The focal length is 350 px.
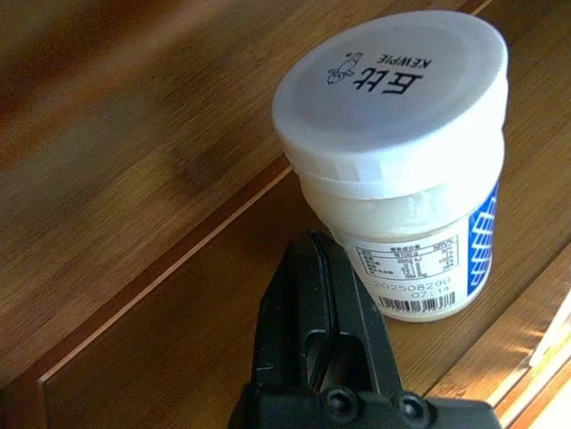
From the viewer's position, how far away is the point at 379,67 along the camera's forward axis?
0.086m

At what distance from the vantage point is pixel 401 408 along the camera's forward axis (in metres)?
0.060

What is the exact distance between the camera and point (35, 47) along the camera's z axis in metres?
0.128

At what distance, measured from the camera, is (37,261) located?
182mm

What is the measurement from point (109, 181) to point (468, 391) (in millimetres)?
184

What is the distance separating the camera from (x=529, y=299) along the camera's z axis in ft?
0.442

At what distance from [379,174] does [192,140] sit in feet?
0.466

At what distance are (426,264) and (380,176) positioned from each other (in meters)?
0.049

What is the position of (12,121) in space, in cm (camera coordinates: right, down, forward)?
(-11.0, -3.8, 14.0)

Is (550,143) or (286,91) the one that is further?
(550,143)

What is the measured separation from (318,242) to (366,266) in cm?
2.9

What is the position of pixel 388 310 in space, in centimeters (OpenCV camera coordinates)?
(4.0, 3.7, 13.8)

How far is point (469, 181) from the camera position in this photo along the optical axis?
84 mm

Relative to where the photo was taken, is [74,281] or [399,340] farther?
[74,281]

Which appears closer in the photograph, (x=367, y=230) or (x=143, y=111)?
(x=367, y=230)

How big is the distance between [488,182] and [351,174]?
0.135ft

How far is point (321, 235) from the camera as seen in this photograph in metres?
0.098

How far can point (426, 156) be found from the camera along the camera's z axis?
71mm

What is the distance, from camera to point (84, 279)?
20.1 centimetres

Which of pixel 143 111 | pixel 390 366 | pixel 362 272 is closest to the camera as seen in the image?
pixel 390 366

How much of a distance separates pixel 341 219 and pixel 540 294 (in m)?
0.100

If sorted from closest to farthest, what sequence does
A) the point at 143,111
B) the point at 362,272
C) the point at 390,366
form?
the point at 390,366 → the point at 362,272 → the point at 143,111

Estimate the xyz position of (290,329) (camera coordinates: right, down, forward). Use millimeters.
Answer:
(1, 23, 71)
